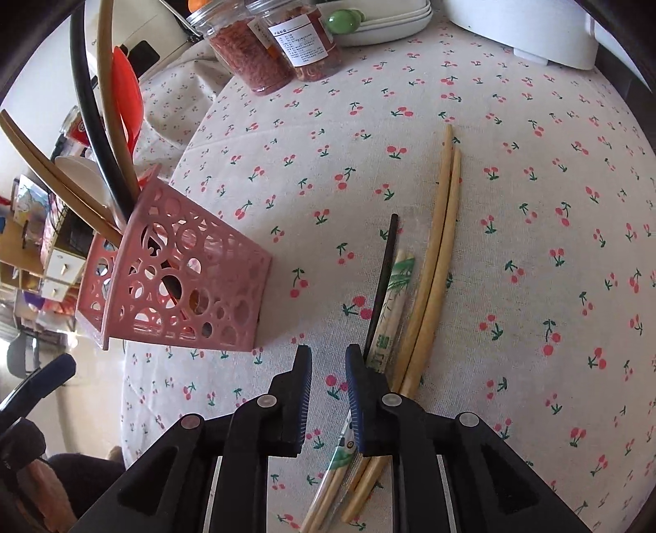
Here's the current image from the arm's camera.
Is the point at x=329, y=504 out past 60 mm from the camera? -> Yes.
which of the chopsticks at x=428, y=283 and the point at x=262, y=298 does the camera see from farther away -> The point at x=262, y=298.
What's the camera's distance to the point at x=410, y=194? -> 13.9 cm.
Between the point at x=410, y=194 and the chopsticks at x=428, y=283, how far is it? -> 5.7 cm.
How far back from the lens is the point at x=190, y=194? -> 22.6 cm.
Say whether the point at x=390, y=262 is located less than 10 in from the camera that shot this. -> Yes.
